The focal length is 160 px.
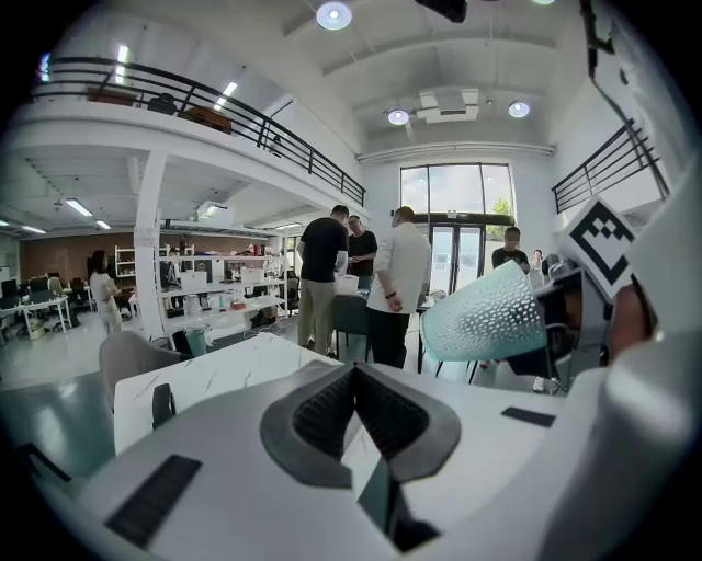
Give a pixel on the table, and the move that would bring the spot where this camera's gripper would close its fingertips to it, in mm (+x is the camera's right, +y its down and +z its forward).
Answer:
(219, 378), offset (-435, 266, 299)

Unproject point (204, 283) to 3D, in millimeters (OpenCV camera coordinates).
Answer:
(-1885, 29, 1723)

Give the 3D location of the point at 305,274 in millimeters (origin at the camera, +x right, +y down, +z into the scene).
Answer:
(-482, -70, 1719)

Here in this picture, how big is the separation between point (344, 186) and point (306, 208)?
4.425 feet

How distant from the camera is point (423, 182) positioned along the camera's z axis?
468.4cm

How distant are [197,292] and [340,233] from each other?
195.2cm

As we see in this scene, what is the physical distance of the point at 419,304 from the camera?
145.3 cm

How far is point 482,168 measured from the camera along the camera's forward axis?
3.754 metres

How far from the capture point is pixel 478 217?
4.047 m

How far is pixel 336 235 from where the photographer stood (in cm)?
159.7

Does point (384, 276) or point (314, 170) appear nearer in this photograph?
point (384, 276)

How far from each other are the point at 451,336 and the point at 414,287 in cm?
113.2

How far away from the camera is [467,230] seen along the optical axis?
4289 millimetres

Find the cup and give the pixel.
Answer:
(484, 318)

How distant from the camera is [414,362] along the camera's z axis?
73.22 inches

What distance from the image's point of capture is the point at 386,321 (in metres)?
1.217

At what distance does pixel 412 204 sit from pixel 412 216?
4361 millimetres

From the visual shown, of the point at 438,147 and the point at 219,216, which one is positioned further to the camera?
the point at 438,147

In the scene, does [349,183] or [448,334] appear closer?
[448,334]
